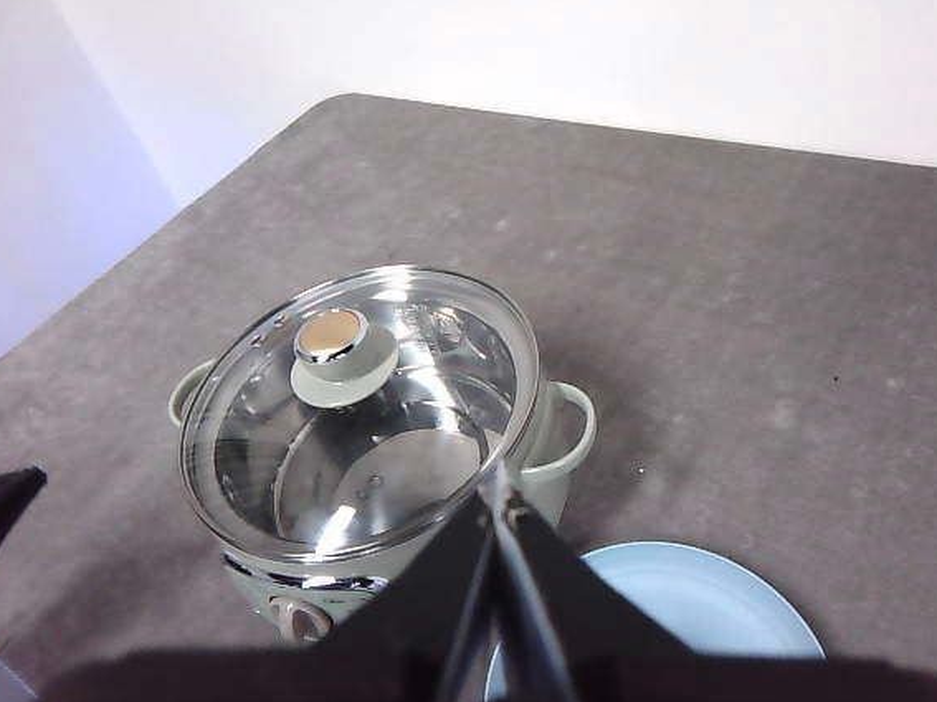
If you swept your gaze across the photo from one side edge to the other, which edge, right or left, should you start from to reach the light-blue plate near (x=694, y=592) as late as possible?
Answer: Left
Would pulling the light-blue plate near (x=694, y=592) to the left bring it closer to the centre of the photo?
Answer: Yes
